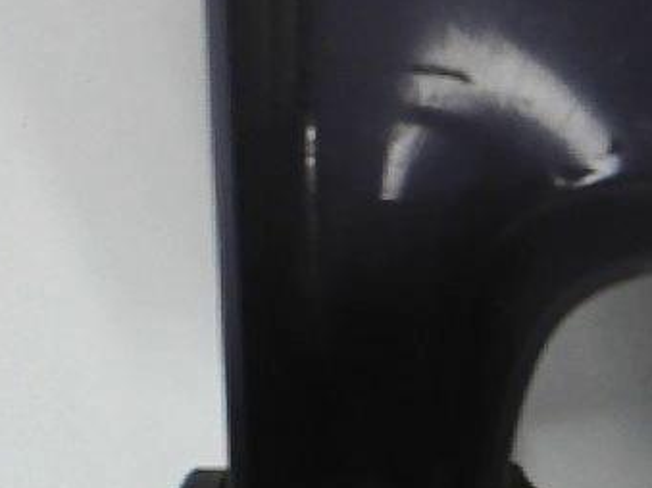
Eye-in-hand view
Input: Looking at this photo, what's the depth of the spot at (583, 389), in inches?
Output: 6.3 inches.
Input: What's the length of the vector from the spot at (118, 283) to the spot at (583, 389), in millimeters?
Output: 87 millimeters.
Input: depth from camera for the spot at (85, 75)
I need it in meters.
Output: 0.166 meters.
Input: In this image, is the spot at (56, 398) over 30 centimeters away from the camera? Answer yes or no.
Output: No.
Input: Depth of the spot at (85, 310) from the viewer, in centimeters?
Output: 18.5 centimeters.
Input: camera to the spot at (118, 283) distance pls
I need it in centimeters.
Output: 18.0 centimeters.
